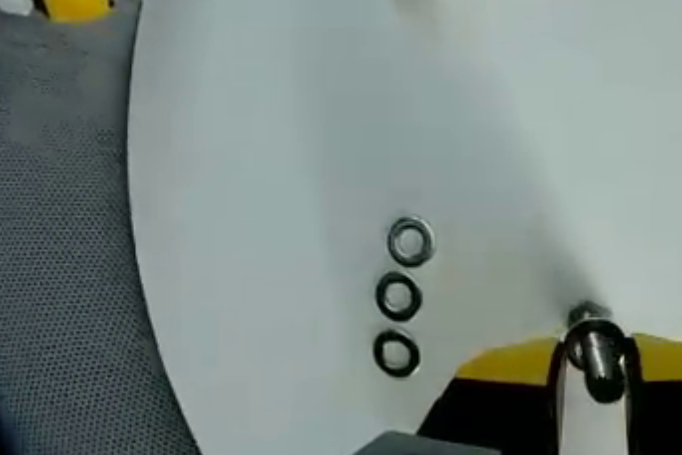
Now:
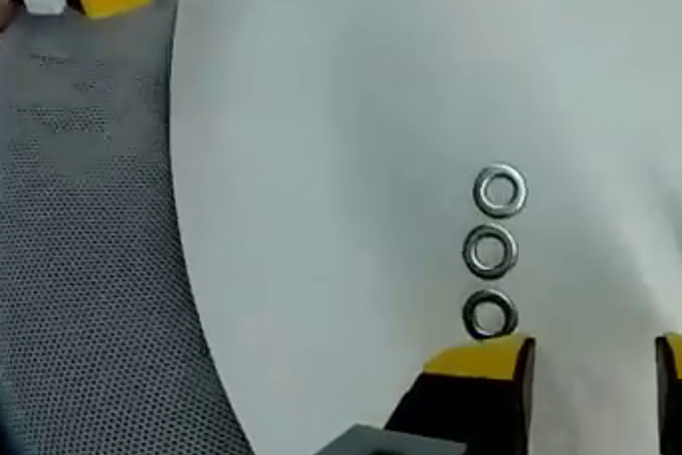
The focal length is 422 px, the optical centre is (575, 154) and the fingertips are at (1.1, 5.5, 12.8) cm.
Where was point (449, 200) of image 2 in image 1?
[368, 244]
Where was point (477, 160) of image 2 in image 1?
[394, 209]
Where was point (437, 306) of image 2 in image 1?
[351, 340]
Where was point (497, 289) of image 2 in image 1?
[403, 330]
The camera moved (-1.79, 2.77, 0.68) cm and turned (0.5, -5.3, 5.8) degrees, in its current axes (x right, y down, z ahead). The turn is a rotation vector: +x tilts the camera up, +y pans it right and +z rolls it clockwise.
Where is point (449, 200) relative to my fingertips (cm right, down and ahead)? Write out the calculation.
Same point in image 1: (368, 244)
Lens distortion: too large to triangulate
Depth by eye ≈ 15.0 cm
Right of the camera = (x - centre x) * depth / focal length = (449 - 575) * 15.0 / 422 = -4.5 cm
Down from the camera = (y - centre y) * depth / focal length = (200 - 154) * 15.0 / 422 = 1.6 cm
From the fingertips = (right, down, depth) - fingertips = (-4.5, 1.6, 15.0) - (1.1, 5.5, 12.8) = (-5.6, -3.9, 2.2) cm
If I closed now, would that point be between the fingertips? no
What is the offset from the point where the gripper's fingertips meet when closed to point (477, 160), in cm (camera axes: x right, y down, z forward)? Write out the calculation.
Same point in image 1: (394, 209)
Lens distortion: too large to triangulate
Depth by eye ≈ 15.4 cm
Right of the camera = (x - centre x) * depth / focal length = (477 - 575) * 15.4 / 422 = -3.6 cm
Down from the camera = (y - centre y) * depth / focal length = (160 - 154) * 15.4 / 422 = 0.2 cm
From the fingertips = (right, down, depth) - fingertips = (-3.6, 0.2, 15.4) - (1.1, 5.5, 12.8) = (-4.7, -5.3, 2.6) cm
If I closed now, would that point be between the fingertips? no
